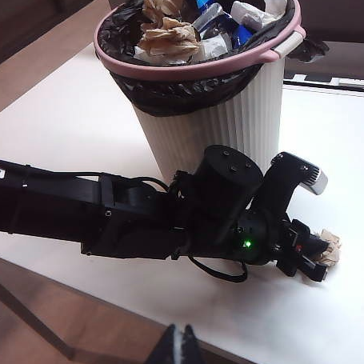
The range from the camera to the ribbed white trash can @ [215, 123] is 0.422 m.
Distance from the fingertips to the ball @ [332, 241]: 0.422 m.
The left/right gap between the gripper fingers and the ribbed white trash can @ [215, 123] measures 0.006 m to the right.
